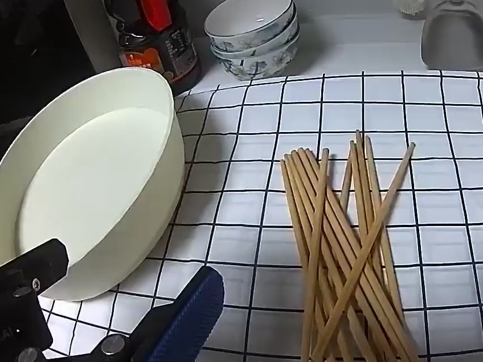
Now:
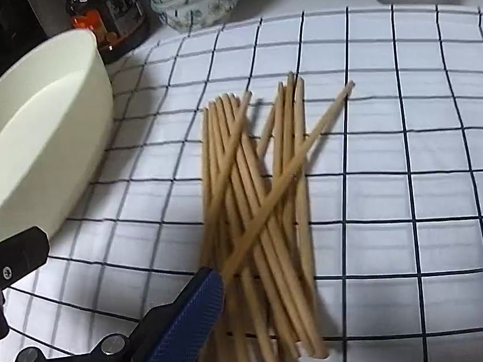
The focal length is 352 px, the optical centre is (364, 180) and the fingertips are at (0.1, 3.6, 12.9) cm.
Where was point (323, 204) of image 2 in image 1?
[402, 250]
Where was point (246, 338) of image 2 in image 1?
[354, 361]
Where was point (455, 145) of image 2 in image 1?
out of view
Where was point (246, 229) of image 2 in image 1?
[345, 273]
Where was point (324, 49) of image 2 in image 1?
[385, 110]
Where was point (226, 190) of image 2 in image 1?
[321, 239]
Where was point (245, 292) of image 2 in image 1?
[351, 324]
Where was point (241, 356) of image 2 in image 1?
out of view
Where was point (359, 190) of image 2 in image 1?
[430, 239]
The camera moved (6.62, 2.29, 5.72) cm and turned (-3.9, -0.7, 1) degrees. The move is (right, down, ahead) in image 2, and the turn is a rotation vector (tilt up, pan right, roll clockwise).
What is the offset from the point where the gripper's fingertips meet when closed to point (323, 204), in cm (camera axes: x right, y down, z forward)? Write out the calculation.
In image 1: (402, 250)
Lens distortion: small
With the camera's turn undone = (402, 250) rotated by (3.9, 0.7, -1) degrees = (407, 225)
Shift in x = 407 - 323 = 84 px
Pixels from centre = 407 - 364 = 43 px
Depth = (focal length * move right - pixels from centre * move ahead) / shift = (352 * 6.62 - 43 * 5.72) / 84 = (2330.24 - 245.96) / 84 = 2084.28 / 84 = 24.8 cm
Right of the camera = (x - centre x) * depth / focal length = (323 - 364) * 24.8 / 352 = -2.9 cm
Down from the camera = (y - centre y) * depth / focal length = (204 - 180) * 24.8 / 352 = 1.7 cm
Offset = (right, down, depth) - fingertips = (-2.9, 1.7, 24.8) - (0.1, 3.6, 12.9) = (-3.0, -1.9, 11.9) cm
Between the fingers? no
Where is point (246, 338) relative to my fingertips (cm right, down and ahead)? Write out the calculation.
In image 1: (354, 361)
Lens distortion: too large to triangulate
Depth by eye ~ 18.5 cm
Right of the camera ~ -7.0 cm
Down from the camera ~ 9.4 cm
Offset = (right, down, depth) - fingertips = (-7.0, 9.4, 18.5) - (0.1, 3.6, 12.9) = (-7.1, 5.8, 5.6) cm
Between the fingers? no
